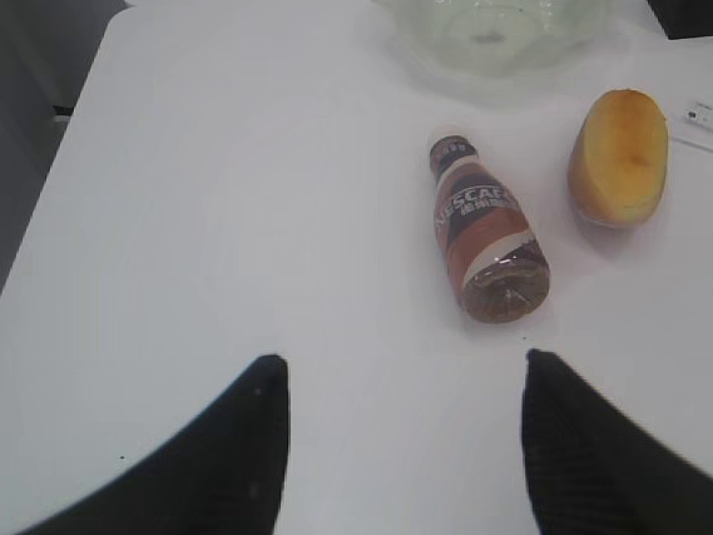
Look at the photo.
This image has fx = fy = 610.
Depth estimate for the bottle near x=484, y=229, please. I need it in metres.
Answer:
0.37 m, roughly.
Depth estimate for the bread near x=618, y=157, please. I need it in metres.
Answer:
0.39 m, roughly.
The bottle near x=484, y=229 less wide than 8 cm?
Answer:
yes
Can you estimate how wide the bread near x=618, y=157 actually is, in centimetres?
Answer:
Somewhere near 6 cm.
